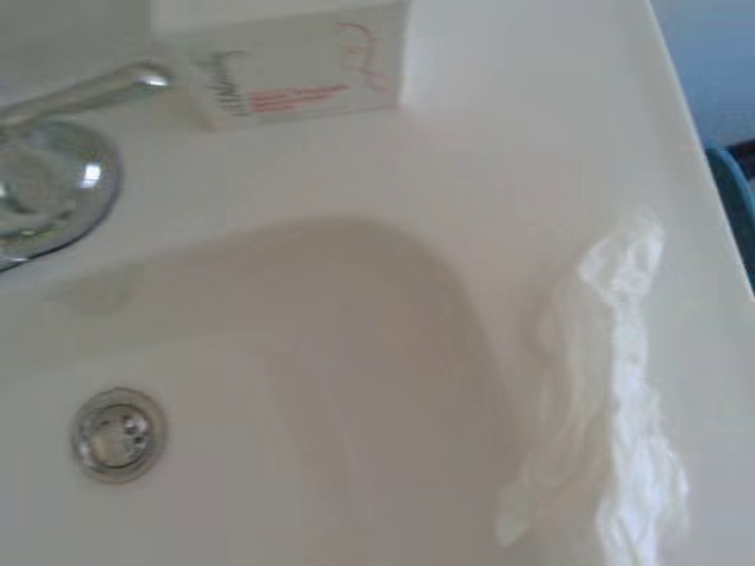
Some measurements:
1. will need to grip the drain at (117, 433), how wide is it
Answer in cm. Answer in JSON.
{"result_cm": 5.2}
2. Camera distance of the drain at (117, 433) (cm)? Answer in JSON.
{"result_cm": 39.3}
